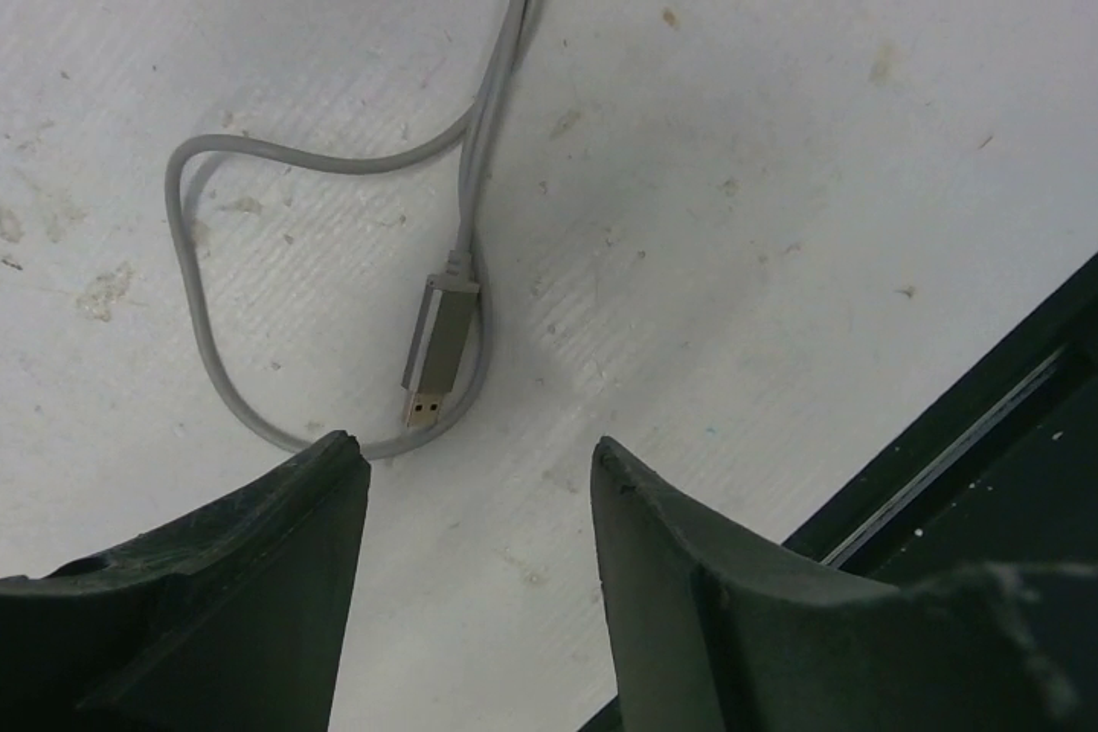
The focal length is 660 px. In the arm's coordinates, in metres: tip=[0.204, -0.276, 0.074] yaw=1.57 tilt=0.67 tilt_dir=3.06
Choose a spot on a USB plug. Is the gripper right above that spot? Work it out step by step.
USB plug: pixel (439, 339)
Spot straight below the gripper: (468, 382)
Offset right in the picture ≈ -0.009 m
Offset up in the picture ≈ 0.015 m
Picture right, in the arm's axes = (cos(yaw), sin(yaw)) = (cos(1.57), sin(1.57)) = (0.001, 1.000)
Picture up, in the arm's axes = (-sin(yaw), cos(yaw)) = (-1.000, 0.001)
Move = offset right × picture right + offset up × picture up = -0.009 × (0.001, 1.000) + 0.015 × (-1.000, 0.001) = (-0.015, -0.009) m
Target = tip + move = (0.204, -0.276) + (-0.015, -0.009) = (0.189, -0.285) m
Length of the move = √((-0.015)² + (-0.009)²) = 0.017 m
Lined up (within 0.02 m)? 0.017 < 0.02, so yes
